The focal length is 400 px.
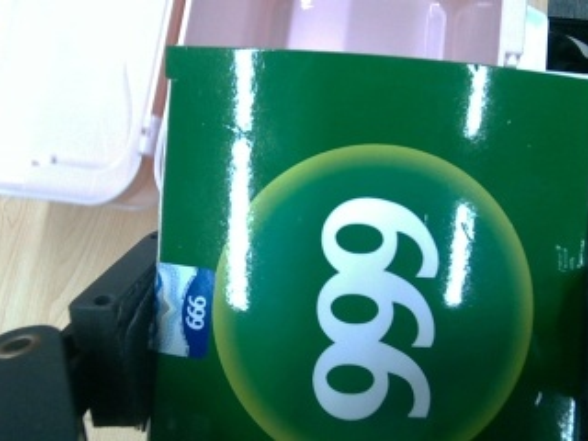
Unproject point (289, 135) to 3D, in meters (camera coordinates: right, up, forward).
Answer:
(-0.001, 0.015, 0.072)

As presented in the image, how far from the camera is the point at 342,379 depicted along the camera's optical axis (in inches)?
2.78

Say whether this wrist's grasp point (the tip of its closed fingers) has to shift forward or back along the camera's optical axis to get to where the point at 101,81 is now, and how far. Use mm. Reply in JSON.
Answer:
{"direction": "forward", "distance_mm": 123}

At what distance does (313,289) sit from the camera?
0.071 meters

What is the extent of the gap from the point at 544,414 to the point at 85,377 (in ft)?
0.264

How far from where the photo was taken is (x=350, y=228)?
0.071 meters

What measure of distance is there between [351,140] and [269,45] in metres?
0.297

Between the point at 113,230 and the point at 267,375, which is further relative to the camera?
the point at 113,230

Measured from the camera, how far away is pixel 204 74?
0.073 meters

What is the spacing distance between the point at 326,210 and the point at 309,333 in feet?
0.073

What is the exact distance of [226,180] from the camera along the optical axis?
2.86 inches

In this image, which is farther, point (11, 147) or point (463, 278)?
point (11, 147)

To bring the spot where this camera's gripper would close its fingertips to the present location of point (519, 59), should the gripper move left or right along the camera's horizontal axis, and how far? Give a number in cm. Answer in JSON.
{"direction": "right", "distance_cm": 9.0}

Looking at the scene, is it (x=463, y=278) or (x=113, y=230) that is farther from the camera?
(x=113, y=230)

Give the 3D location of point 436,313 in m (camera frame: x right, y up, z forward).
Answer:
(0.025, -0.017, 0.070)

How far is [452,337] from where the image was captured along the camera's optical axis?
70 millimetres

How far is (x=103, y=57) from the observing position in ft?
0.783

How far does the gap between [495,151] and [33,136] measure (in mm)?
253

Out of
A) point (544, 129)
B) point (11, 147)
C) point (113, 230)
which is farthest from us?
point (113, 230)

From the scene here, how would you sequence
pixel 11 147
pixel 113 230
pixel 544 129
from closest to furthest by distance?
pixel 544 129
pixel 11 147
pixel 113 230

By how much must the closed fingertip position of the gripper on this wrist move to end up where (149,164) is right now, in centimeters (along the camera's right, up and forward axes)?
(-9.0, 3.7, 9.9)

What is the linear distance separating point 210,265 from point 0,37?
274mm

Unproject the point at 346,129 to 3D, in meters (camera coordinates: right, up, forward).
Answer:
(0.009, 0.016, 0.071)

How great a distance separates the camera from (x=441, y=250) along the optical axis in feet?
0.229

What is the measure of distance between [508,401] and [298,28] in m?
0.329

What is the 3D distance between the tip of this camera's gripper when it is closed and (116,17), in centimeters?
21.8

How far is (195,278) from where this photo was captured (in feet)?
0.240
